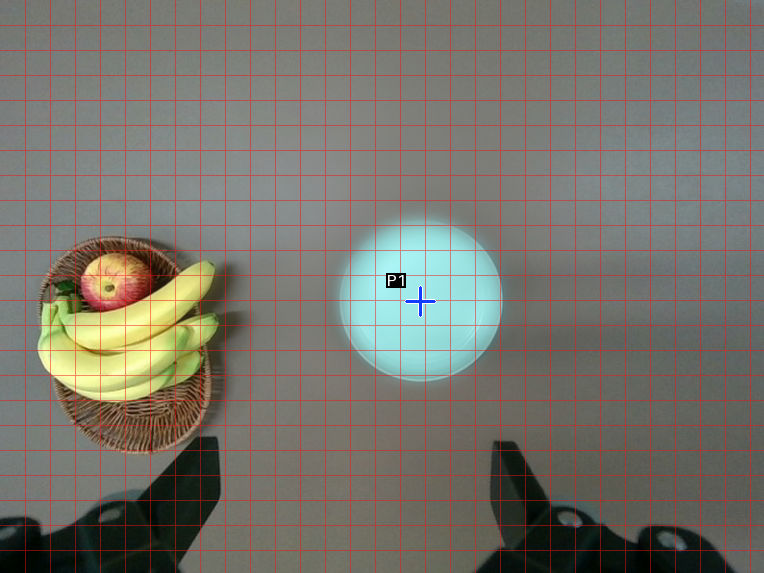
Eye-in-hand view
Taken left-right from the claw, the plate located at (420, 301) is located 5.4 cm to the right.
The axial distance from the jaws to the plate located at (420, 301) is 42.2 cm.
